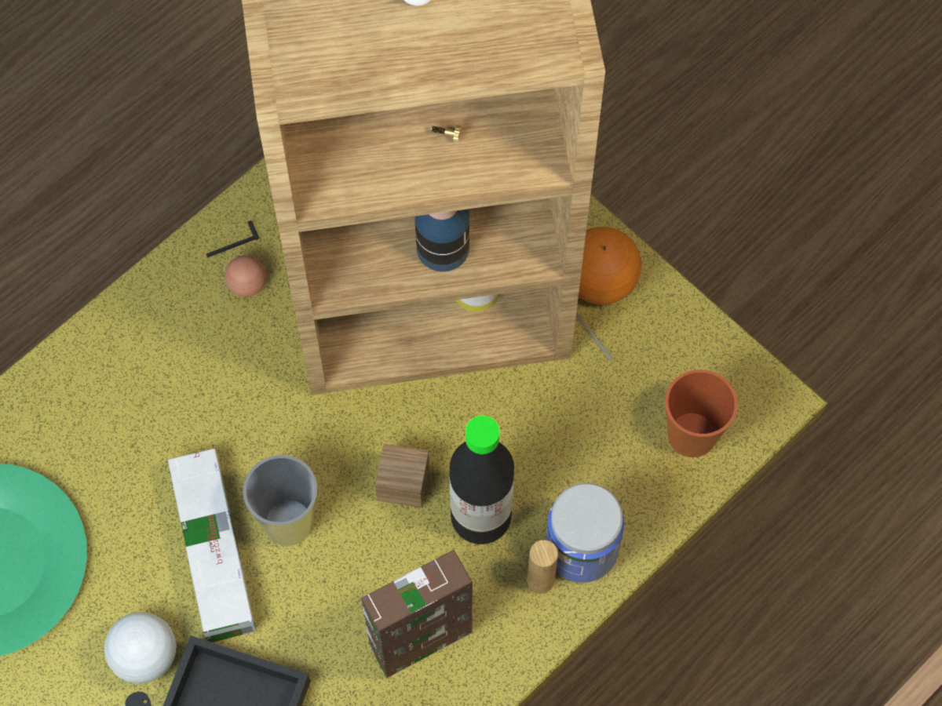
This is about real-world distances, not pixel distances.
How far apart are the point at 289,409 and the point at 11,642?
0.353 meters

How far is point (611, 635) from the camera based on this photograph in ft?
8.618

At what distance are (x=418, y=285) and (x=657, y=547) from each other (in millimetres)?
358

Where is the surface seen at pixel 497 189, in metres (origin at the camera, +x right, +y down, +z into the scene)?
(0.022, -0.138, 1.659)

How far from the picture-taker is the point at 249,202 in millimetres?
2077

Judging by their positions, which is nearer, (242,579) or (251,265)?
(242,579)

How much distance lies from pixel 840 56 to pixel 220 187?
3.132 feet

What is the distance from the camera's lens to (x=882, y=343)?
279.5cm

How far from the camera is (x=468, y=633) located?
6.188 ft

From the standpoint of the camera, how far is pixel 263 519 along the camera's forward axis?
183.7 centimetres

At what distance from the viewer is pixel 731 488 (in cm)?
195.1

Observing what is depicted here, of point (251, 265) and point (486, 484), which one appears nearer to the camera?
point (486, 484)

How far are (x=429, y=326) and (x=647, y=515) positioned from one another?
29.3cm

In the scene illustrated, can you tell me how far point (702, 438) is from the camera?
1886mm

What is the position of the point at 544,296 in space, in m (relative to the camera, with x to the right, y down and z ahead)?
(0.075, -0.058, 2.017)

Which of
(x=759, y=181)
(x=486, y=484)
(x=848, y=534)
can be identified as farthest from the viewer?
(x=759, y=181)

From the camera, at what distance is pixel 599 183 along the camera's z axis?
2.897 m
